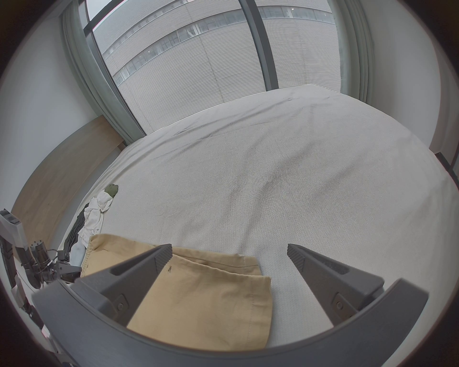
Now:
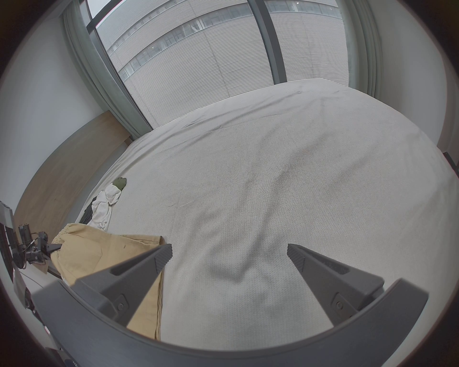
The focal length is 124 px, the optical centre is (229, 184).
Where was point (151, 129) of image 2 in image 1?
[144, 135]
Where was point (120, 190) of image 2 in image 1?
[112, 197]
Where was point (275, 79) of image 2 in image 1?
[267, 85]
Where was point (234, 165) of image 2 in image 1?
[220, 175]
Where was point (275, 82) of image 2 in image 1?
[266, 88]
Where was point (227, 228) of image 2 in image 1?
[211, 238]
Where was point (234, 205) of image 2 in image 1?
[219, 216]
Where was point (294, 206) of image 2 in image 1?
[276, 218]
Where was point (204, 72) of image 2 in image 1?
[197, 78]
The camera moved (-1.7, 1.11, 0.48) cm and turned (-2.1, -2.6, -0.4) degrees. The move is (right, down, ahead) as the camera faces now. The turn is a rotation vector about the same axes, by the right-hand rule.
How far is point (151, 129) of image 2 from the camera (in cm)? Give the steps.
Same point in image 1: (144, 135)
Lens distortion: too large to triangulate
Depth: about 115.1 cm
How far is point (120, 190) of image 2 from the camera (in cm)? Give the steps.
Same point in image 1: (112, 197)
Lens distortion: too large to triangulate
Depth: about 43.2 cm
